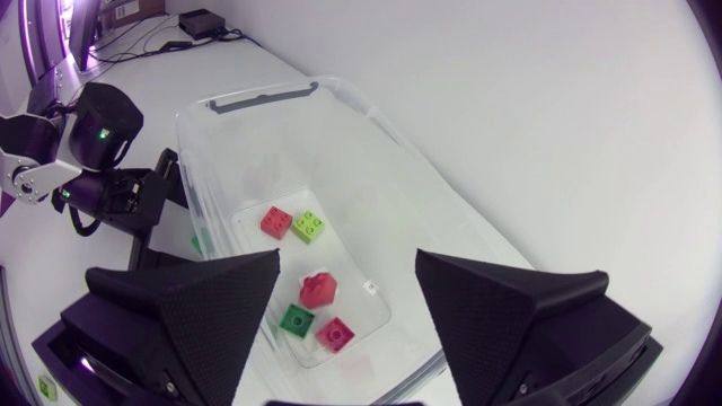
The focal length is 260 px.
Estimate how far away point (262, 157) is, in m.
0.296
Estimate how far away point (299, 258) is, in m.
0.320
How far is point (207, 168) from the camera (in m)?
0.246
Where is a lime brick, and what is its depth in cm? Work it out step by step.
Location: (309, 226)
Edge pixels: (298, 216), (318, 236)
Span in the image = sqrt((318 - 298)**2 + (236 - 216)**2) = 28 px
True span ~ 3.7 cm
Distance from the camera = focal length * true span / span in the image = 260 * 3.7 / 28 = 34.4 cm
